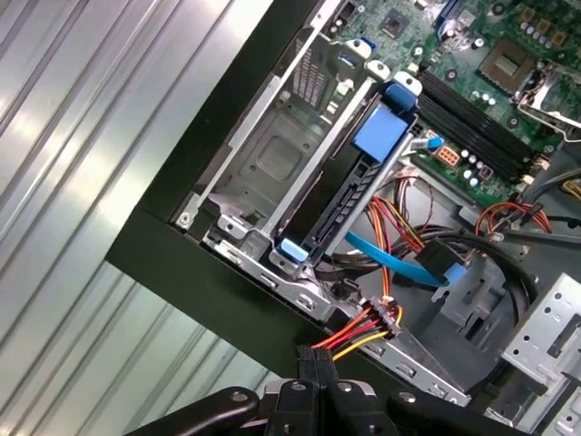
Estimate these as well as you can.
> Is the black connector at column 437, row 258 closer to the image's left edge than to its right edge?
no
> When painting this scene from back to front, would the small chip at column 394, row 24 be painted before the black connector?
yes
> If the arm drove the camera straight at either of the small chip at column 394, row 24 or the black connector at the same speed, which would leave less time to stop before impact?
the black connector
